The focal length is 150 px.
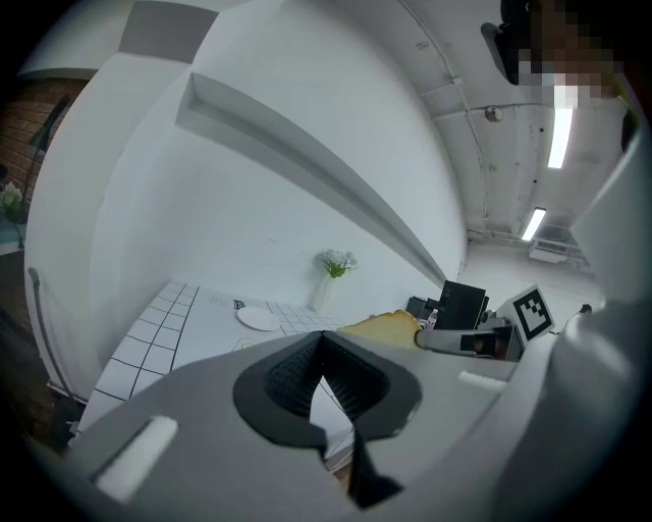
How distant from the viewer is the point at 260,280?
639 millimetres

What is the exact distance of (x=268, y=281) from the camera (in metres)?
0.661

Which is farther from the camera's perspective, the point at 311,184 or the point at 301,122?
the point at 311,184

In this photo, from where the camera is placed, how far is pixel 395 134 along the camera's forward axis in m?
0.777

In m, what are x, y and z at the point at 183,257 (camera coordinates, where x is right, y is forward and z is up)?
(-0.524, 0.447, 0.004)

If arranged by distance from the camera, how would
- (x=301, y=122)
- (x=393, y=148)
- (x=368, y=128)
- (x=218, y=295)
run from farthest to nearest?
(x=393, y=148) → (x=368, y=128) → (x=218, y=295) → (x=301, y=122)

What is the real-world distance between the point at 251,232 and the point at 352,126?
0.662 metres

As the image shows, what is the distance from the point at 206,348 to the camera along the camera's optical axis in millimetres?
257

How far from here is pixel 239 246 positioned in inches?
22.13

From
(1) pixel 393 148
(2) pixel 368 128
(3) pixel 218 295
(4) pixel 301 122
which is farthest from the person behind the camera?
(1) pixel 393 148

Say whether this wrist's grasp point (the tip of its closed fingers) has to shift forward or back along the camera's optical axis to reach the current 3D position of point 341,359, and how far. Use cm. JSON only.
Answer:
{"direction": "back", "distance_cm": 3.1}

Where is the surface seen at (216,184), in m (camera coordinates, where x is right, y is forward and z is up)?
(-0.402, 0.461, 0.273)

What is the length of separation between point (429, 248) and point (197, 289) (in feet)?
5.734

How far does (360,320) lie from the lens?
1124mm

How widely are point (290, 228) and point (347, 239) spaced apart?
34.9 centimetres

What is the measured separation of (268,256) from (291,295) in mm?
232

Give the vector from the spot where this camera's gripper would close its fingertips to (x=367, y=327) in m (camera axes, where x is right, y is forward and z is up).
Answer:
(0.051, 0.097, -0.047)

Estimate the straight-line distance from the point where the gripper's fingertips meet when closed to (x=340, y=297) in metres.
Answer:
0.857

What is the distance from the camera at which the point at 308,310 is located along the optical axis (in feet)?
2.523

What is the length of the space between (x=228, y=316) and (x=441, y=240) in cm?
211.6

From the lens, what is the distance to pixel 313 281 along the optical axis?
80.0cm

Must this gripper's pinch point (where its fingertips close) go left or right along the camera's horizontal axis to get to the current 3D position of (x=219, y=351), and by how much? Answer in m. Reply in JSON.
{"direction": "left", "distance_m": 0.244}

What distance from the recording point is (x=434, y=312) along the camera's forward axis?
97.3cm

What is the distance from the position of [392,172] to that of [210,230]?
3.178 ft

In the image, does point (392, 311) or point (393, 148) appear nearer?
point (393, 148)

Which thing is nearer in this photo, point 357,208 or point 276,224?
point 276,224

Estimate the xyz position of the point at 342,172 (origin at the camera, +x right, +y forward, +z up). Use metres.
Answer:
(0.077, 0.658, 0.398)
